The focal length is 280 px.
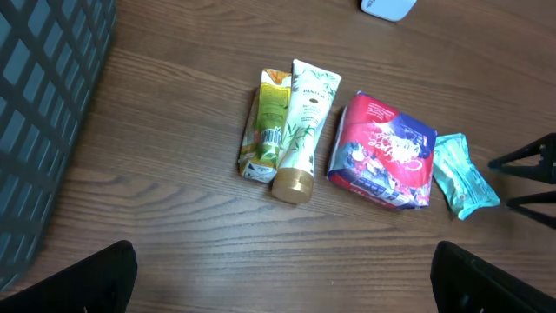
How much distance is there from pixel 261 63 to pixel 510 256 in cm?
48.1

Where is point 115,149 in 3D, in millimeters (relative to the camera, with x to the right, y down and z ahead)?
(-189, -8, 323)

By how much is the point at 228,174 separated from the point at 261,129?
2.98 inches

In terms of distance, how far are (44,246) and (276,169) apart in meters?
0.245

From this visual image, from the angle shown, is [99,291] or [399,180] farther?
[399,180]

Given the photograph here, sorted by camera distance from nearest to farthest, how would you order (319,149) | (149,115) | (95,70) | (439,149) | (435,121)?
1. (95,70)
2. (149,115)
3. (319,149)
4. (439,149)
5. (435,121)

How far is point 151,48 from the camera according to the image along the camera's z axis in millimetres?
374

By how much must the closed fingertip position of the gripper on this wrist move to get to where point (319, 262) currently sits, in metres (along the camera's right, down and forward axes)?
(0.051, 0.096, 0.252)

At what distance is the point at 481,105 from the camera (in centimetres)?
52.0

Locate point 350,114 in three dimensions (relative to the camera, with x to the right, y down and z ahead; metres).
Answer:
(0.094, -0.056, 0.373)

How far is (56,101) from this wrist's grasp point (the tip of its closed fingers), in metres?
0.238

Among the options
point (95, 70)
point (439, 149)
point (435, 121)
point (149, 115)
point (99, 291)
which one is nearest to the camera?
point (99, 291)

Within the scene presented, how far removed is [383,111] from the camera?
0.375 m

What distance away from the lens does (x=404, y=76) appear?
48.8 centimetres

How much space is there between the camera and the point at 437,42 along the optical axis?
54.2 cm

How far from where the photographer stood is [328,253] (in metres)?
0.354

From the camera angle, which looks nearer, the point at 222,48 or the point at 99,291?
the point at 99,291

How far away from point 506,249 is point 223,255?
432mm

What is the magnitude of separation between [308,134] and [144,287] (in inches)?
9.62

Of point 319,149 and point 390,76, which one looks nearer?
point 319,149

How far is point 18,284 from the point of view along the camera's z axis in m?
0.263

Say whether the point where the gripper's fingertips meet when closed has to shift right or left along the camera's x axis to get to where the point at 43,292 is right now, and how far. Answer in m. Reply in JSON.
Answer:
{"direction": "left", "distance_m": 0.052}

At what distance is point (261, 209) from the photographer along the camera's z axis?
34.8 cm

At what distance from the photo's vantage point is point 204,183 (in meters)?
0.339

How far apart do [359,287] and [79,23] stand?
15.92 inches

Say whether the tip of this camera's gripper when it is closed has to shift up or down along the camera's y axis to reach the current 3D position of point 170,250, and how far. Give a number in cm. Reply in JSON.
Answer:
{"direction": "down", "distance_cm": 6.8}

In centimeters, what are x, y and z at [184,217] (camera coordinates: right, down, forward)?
(-10.8, 6.9, 32.1)
